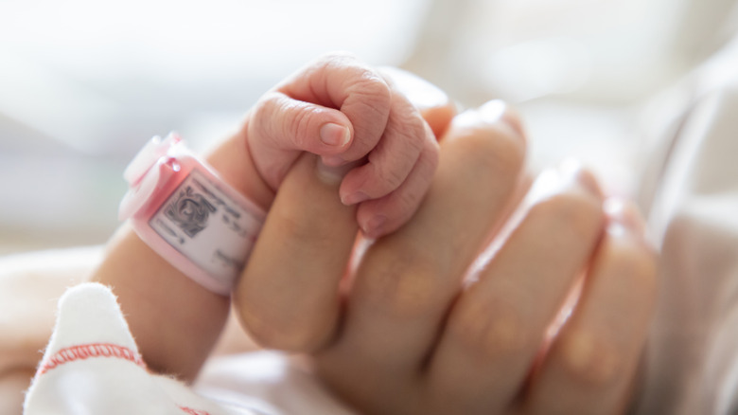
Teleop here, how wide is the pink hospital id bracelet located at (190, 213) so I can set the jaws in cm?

That'd be about 2.5 cm.

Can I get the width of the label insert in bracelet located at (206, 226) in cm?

Around 1.9 cm across.

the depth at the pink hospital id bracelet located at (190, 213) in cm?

25.3 cm or so.

